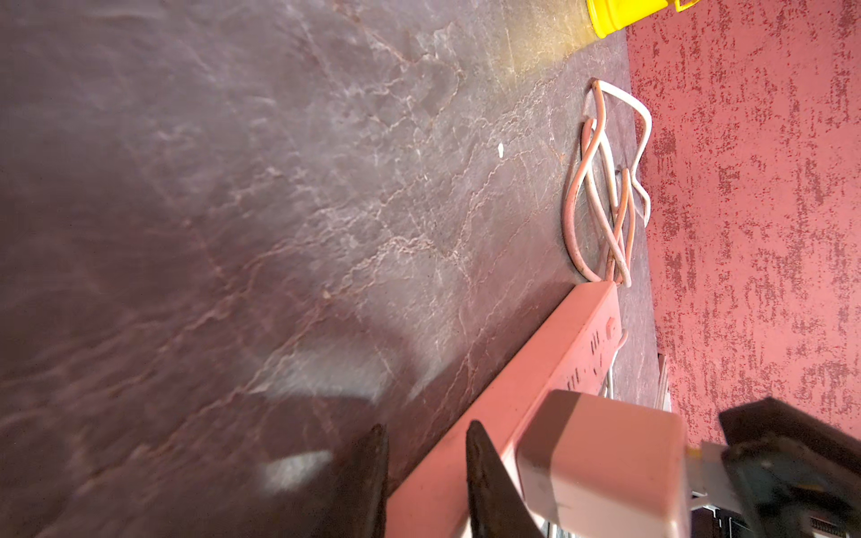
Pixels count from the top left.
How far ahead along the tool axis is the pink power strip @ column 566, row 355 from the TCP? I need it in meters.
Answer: I'd say 0.05 m.
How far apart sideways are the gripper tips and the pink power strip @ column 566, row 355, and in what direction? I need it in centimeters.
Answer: For the pink power strip @ column 566, row 355: 7 cm to the right.
